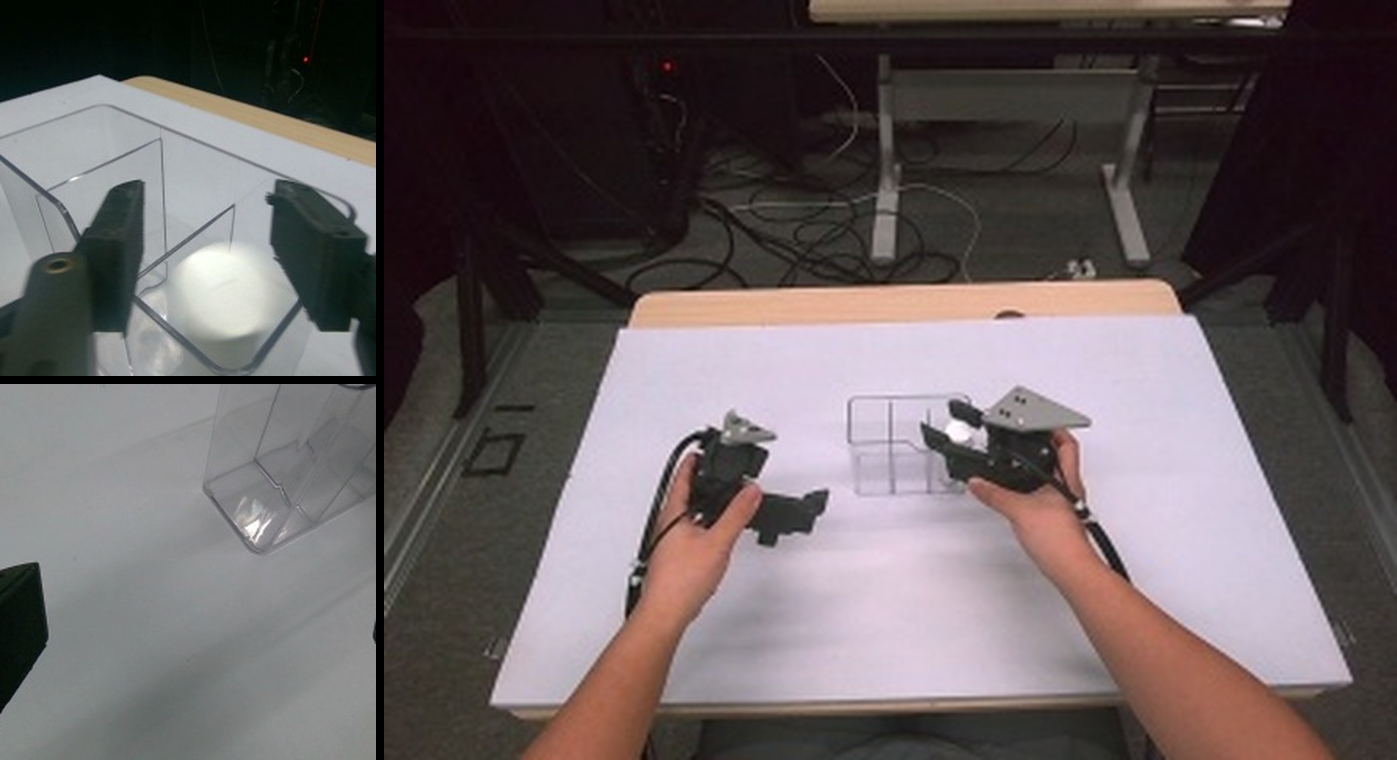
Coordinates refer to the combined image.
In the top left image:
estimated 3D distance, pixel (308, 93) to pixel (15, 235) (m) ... 1.81
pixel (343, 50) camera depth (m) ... 1.57
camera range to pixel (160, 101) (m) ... 0.46
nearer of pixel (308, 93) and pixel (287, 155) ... pixel (287, 155)
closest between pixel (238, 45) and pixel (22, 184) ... pixel (22, 184)
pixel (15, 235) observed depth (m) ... 0.24
